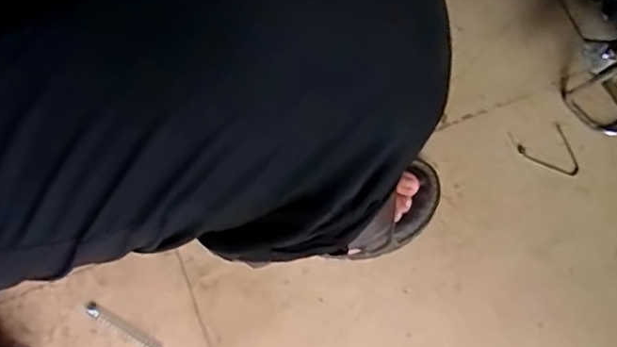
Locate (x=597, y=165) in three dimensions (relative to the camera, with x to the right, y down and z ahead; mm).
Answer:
(370, -10, 749)

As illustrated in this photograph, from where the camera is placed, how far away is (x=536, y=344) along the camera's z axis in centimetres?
69.4

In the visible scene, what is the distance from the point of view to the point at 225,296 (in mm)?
704

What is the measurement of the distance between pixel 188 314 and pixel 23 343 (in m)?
0.191

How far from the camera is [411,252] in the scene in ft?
2.355

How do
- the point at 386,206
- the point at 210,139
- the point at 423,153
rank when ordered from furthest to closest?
the point at 423,153
the point at 386,206
the point at 210,139

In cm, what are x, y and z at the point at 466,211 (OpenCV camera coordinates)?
(19.6, 4.7, 72.9)

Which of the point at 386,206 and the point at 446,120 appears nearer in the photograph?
the point at 386,206

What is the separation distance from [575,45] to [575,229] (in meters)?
0.243

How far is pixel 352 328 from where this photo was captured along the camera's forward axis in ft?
2.282

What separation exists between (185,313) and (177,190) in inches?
19.42

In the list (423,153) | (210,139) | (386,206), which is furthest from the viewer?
(423,153)

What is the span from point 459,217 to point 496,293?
0.099 metres

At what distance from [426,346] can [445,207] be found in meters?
0.165

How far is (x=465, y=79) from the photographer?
2.503 feet

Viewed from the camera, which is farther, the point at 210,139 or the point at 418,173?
the point at 418,173

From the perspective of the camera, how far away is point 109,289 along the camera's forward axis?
2.306 ft

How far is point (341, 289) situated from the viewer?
2.326 feet

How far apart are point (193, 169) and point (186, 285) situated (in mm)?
498

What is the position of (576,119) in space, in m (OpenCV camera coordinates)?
(0.350, -0.071, 0.760)

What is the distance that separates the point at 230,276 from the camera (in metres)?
0.708

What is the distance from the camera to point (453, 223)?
2.377 ft
